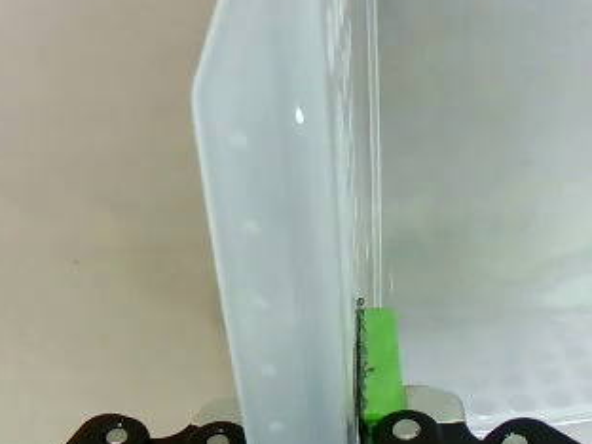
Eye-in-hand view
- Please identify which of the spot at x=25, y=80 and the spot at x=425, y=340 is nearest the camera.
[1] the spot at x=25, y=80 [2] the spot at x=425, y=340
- 1
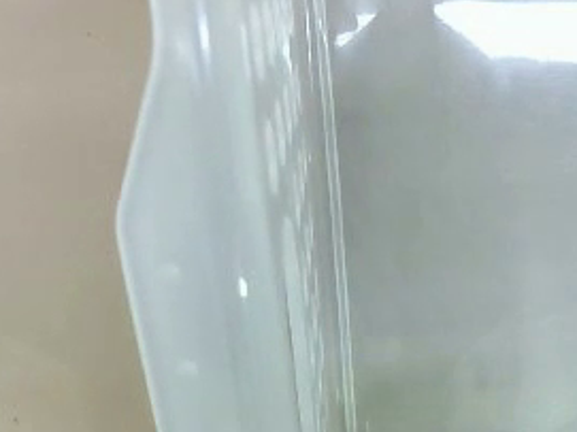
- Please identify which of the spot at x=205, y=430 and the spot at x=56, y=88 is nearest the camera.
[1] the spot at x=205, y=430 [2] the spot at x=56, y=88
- 1
